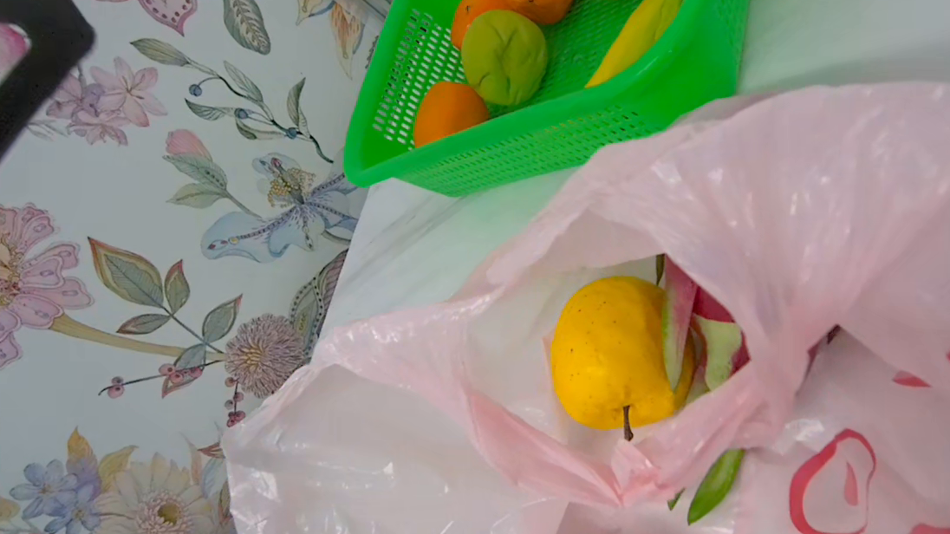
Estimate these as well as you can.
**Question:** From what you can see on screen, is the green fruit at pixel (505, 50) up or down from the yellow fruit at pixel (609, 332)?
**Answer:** up

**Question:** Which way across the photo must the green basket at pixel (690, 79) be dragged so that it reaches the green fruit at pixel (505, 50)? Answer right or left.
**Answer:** left

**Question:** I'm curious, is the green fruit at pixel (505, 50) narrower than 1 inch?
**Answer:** no

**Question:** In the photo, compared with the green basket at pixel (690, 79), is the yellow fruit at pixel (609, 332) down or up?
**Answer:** down

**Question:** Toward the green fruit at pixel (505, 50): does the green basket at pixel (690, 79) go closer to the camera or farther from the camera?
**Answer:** farther

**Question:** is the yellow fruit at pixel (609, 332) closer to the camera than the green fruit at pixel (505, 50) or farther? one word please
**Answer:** closer

